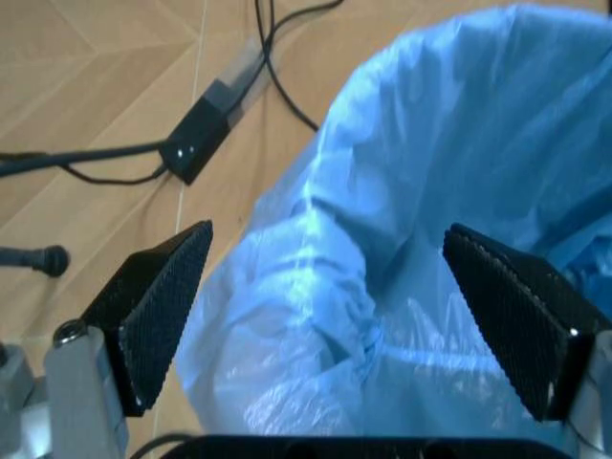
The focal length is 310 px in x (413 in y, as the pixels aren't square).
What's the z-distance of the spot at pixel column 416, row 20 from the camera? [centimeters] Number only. 51.8
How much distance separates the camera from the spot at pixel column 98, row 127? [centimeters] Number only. 50.1
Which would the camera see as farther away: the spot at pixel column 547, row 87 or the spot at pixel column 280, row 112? spot at pixel column 280, row 112
